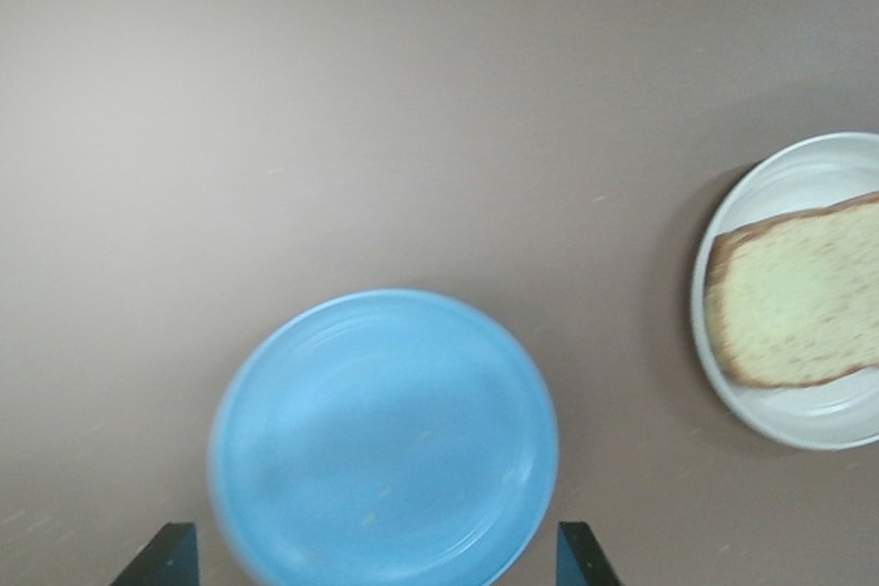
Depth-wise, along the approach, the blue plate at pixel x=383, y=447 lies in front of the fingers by 20 centimetres.
